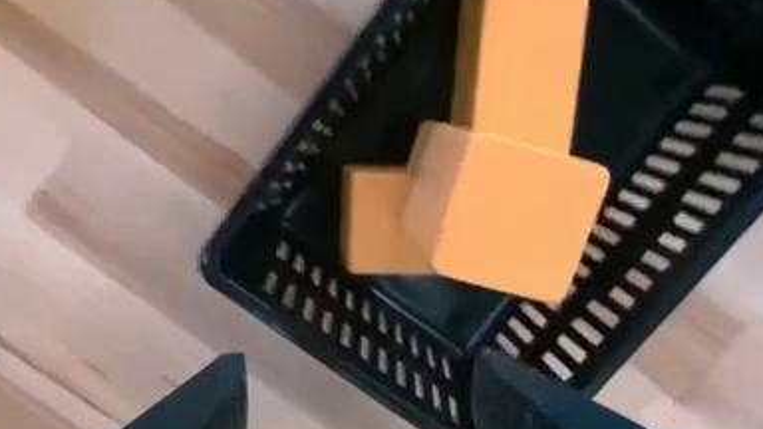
Q: How far should the end effector advance along its axis to be level with the black bin at (x=634, y=215) (millimetres)? No need to be exact. Digits only.
A: 101
Q: For the fingers to point straight at the black bin at (x=634, y=215), how much horizontal and vertical travel is needed (millimetres)? No need to be exact.
A: right by 93, then up by 1
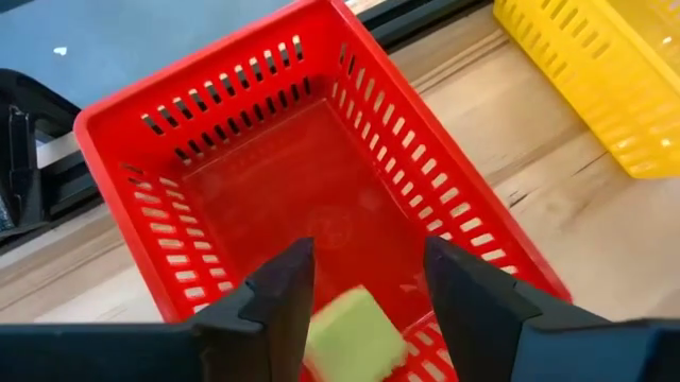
Q: How far should the end effector advance along its axis to be level with the red bin at (x=213, y=73) (millimetres)? No need to be exact. Digits only.
A: 51
Q: For the fingers to point straight at the light yellow-green block at (x=356, y=334), how much horizontal and vertical travel is needed (millimetres)? No need to be exact.
A: left by 5, then down by 30
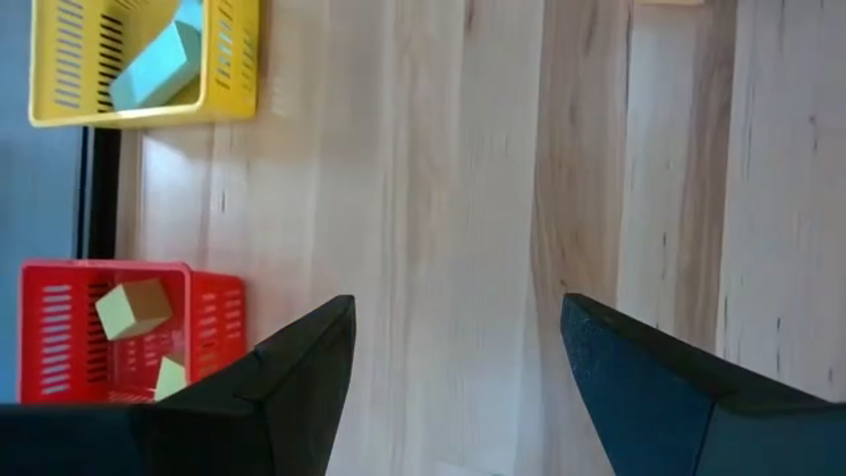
Q: How far should the end effector advance along its axis to be level with the yellow bin at (x=146, y=60) (millimetres)? No need to be exact. Digits only.
A: 216
Q: For the fingers to point straight at the yellow bin at (x=146, y=60), how much horizontal and vertical travel is needed (millimetres)? No need to be exact.
A: left by 202, then up by 73
